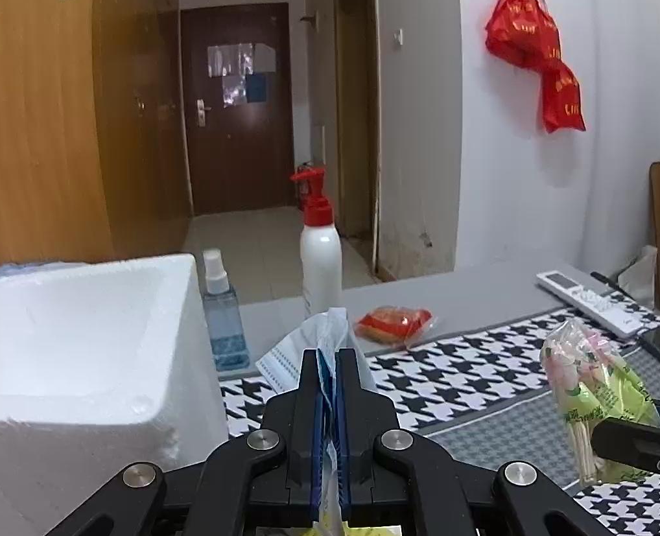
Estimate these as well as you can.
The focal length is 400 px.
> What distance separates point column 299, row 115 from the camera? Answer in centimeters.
roughly 366.1cm
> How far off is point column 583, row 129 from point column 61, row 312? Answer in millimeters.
roughly 1766mm
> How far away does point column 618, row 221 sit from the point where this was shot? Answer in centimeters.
roughly 169.3cm
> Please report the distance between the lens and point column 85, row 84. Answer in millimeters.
roughly 1040mm
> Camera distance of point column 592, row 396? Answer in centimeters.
roughly 14.4cm
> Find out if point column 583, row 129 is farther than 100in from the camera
no
